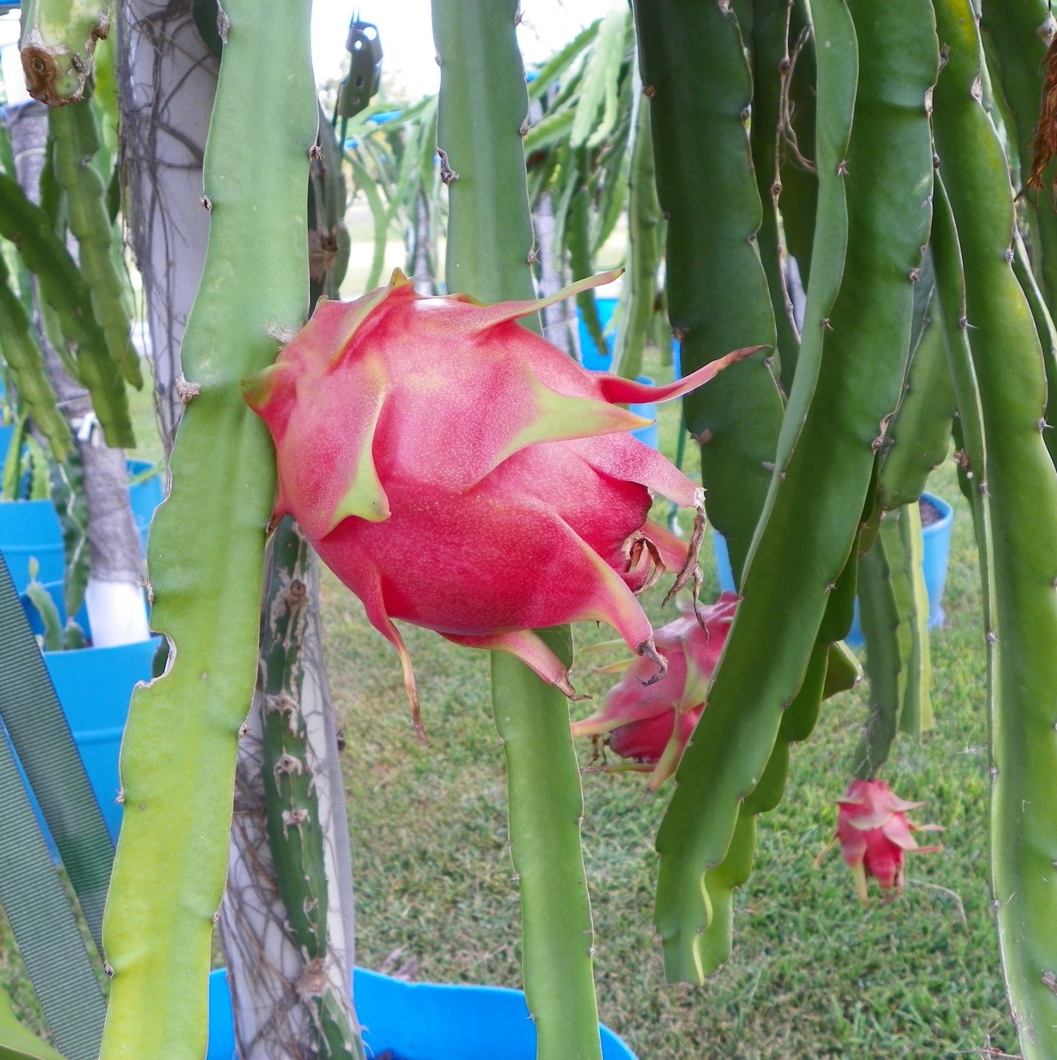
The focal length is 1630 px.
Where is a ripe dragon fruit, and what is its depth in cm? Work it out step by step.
Pixel: (472, 474)
Edges: (277, 359), (697, 584)
Apparent size = sqrt((697 - 277)^2 + (584 - 359)^2) = 476 px
True size: about 12.5 cm
Distance = focal length * true size / apparent size = 1630 * 12.5 / 476 = 42.8 cm
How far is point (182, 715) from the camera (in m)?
0.437
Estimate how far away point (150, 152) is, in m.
0.573
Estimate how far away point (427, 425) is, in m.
0.425
